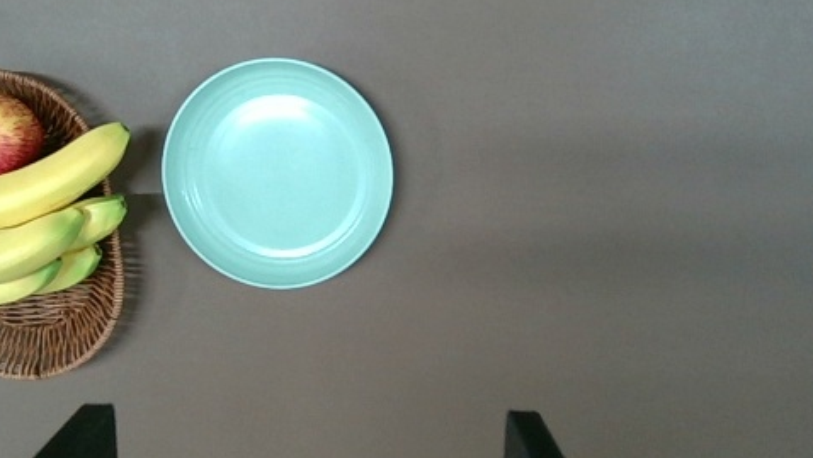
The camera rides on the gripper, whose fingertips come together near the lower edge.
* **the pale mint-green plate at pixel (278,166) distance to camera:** 58.0 cm
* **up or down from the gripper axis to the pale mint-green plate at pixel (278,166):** up
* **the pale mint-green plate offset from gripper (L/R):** left 5.7 cm
